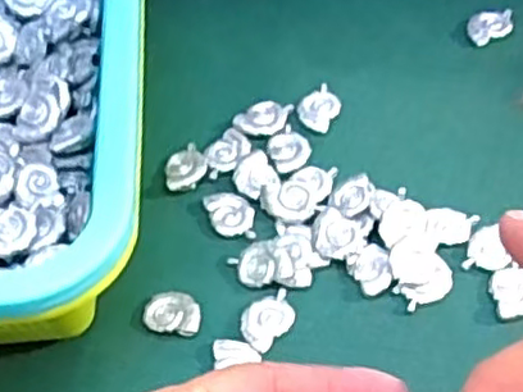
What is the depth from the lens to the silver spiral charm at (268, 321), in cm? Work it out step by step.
Edges: (286, 290), (242, 335)
True size parallel to the image plane ≈ 2.5 cm
Size in the image = √((286 − 242)² + (335 − 290)²) = 63 px
Focal length ≈ 820 px
Distance = focal length × true size ÷ size in the image = 820 × 2.5 ÷ 63 = 32.5 cm
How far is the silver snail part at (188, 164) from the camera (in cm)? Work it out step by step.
Edges: (190, 143), (190, 190)
True size parallel to the image plane ≈ 2.1 cm
Size in the image = 190 − 143 = 47 px
Distance = focal length × true size ÷ size in the image = 820 × 2.1 ÷ 47 = 36.6 cm
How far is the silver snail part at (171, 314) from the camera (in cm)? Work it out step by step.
Edges: (141, 316), (202, 316)
True size parallel to the image plane ≈ 2.4 cm
Size in the image = 202 − 141 = 61 px
Distance = focal length × true size ÷ size in the image = 820 × 2.4 ÷ 61 = 32.3 cm
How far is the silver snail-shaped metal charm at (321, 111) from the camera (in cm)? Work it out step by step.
Edges: (303, 125), (337, 96)
True size parallel to the image plane ≈ 2.1 cm
Size in the image = √((337 − 303)² + (125 − 96)²) = 45 px
Distance = focal length × true size ÷ size in the image = 820 × 2.1 ÷ 45 = 38.3 cm
